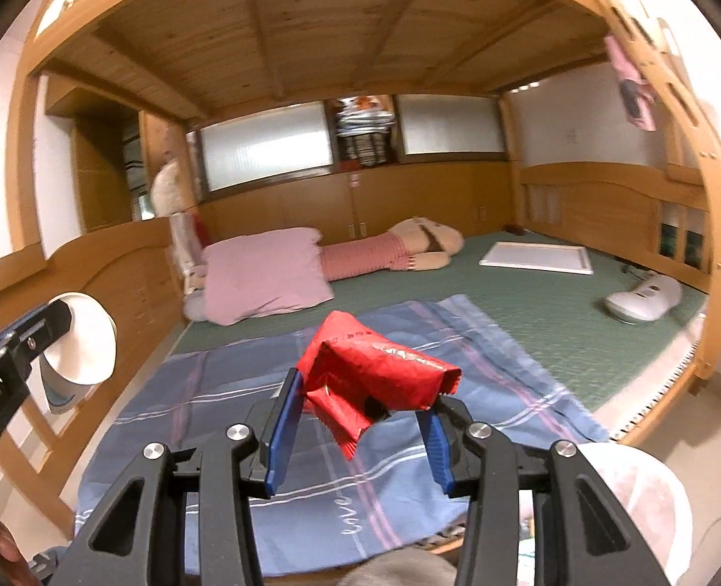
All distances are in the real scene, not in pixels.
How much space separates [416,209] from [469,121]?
701mm

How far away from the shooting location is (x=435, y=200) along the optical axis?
1.628m

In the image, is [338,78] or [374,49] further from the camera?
[338,78]

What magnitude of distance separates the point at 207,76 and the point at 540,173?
1747 millimetres

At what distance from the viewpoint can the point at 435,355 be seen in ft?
2.157

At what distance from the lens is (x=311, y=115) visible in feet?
4.753

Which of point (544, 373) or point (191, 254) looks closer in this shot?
point (544, 373)

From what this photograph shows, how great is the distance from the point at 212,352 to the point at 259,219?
89.7cm

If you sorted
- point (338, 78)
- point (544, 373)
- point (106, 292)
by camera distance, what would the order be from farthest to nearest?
point (338, 78) → point (106, 292) → point (544, 373)

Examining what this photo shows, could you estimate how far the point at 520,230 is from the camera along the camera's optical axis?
1.606 meters

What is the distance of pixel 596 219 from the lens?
107.8cm

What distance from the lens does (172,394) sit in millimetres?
623

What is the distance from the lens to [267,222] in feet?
4.975

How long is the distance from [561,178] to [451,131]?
2.324 feet

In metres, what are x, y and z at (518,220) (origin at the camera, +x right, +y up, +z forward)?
(1.032, 0.483, 1.726)

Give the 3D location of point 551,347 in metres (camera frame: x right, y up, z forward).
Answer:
(0.445, -0.125, 0.583)

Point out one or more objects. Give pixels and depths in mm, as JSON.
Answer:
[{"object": "crumpled red foil wrapper", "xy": [374, 377], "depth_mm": 98}, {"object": "pink pillow", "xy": [262, 269], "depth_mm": 1103}, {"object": "flat white board", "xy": [535, 258], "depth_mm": 1160}, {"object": "green quilted mattress cover", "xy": [535, 295], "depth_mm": 850}]

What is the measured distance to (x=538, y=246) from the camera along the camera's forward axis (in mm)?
1332
